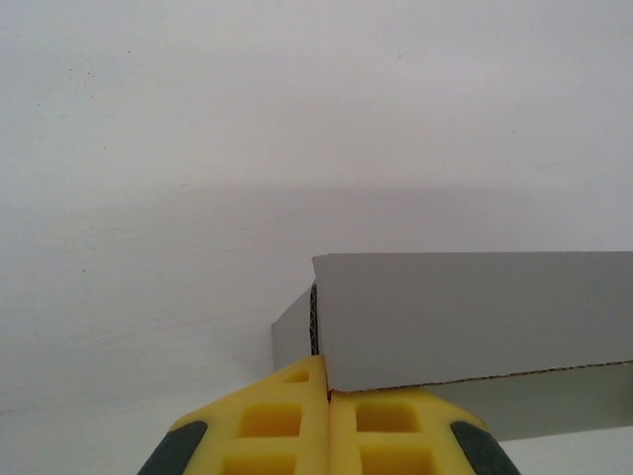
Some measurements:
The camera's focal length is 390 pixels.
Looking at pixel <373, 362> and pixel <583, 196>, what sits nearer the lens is pixel <373, 362>.
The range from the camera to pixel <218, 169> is 21.5 centimeters.
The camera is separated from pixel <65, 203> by 19.2 centimeters.
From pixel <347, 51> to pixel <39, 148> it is 19.5 centimeters.
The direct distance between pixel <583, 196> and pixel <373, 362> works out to 25.4 centimeters.
